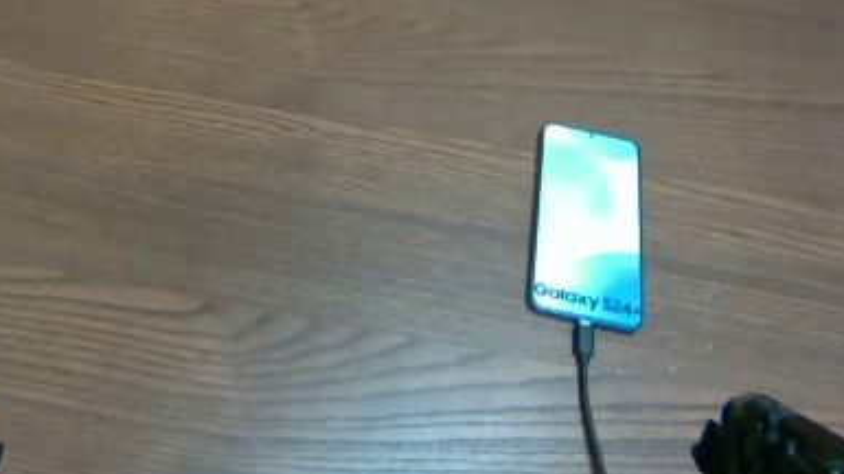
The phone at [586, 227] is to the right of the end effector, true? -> yes
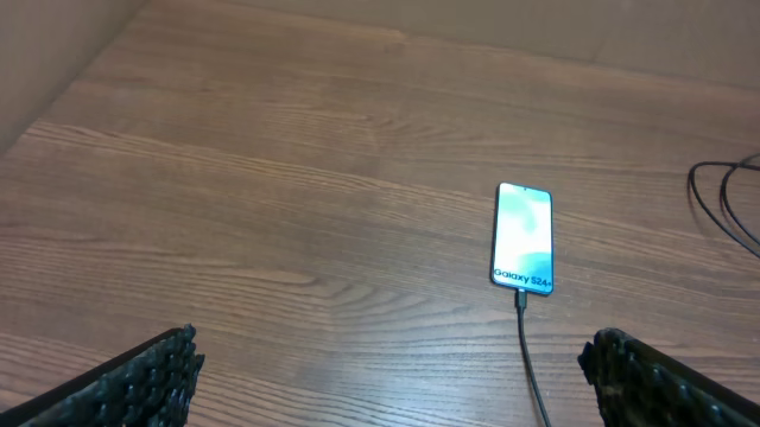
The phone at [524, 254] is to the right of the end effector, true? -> yes
